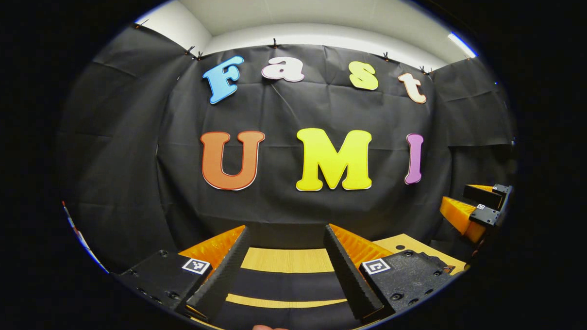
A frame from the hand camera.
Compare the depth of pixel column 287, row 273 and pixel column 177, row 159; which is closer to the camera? pixel column 287, row 273
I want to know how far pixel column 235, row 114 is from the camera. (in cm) 67
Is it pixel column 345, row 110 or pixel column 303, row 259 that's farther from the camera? pixel column 345, row 110
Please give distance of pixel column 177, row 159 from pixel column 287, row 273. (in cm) 75
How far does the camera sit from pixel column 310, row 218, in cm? 64
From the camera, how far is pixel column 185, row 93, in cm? 64
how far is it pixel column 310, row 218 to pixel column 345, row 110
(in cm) 60
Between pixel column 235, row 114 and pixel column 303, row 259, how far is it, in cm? 81
